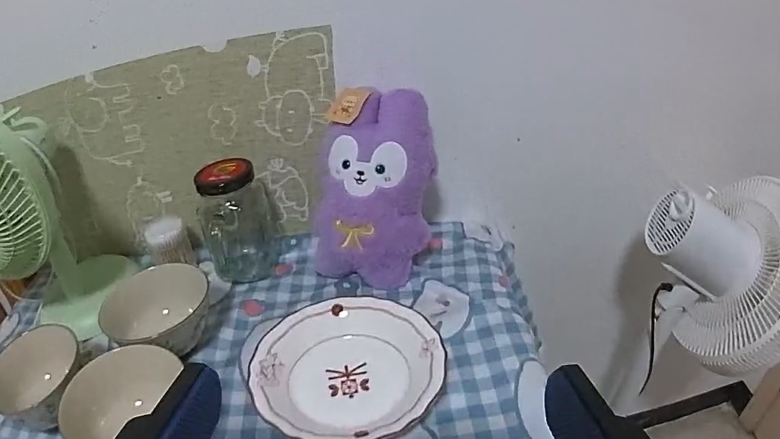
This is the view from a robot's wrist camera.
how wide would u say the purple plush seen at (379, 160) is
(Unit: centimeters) about 11.3cm
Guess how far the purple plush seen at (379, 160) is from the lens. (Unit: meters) about 0.496m
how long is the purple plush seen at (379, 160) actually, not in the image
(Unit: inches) about 8.6in
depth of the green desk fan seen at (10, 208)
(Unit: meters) about 0.351m
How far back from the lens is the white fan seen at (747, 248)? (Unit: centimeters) about 46.7cm
